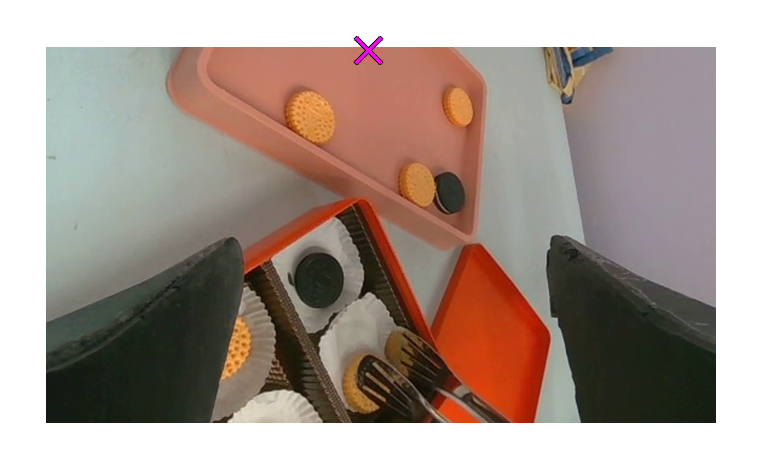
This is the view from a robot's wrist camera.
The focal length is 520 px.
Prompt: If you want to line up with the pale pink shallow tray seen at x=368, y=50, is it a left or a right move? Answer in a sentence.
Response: Compared with the jaws, the pale pink shallow tray seen at x=368, y=50 is off to the left.

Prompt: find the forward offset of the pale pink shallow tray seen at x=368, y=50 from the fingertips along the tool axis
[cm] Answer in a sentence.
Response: Projected onto the approach axis, the distance from the fingertips to the pale pink shallow tray seen at x=368, y=50 comes to 37.2 cm.

